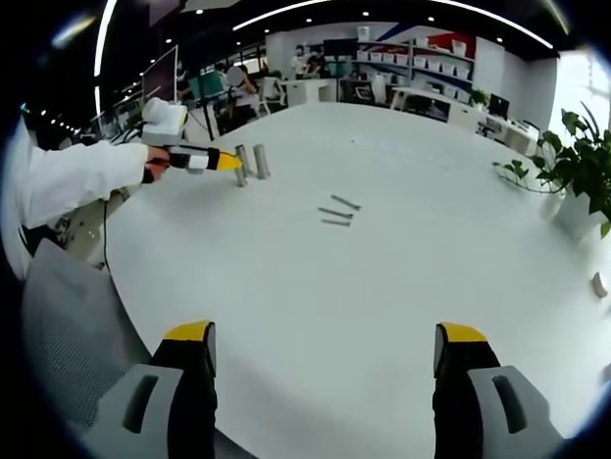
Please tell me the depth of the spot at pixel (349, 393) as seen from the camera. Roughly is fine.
13 cm
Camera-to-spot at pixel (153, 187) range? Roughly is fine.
44 cm
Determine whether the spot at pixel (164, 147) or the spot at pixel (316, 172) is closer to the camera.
the spot at pixel (164, 147)
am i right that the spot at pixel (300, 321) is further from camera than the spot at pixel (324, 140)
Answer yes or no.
no
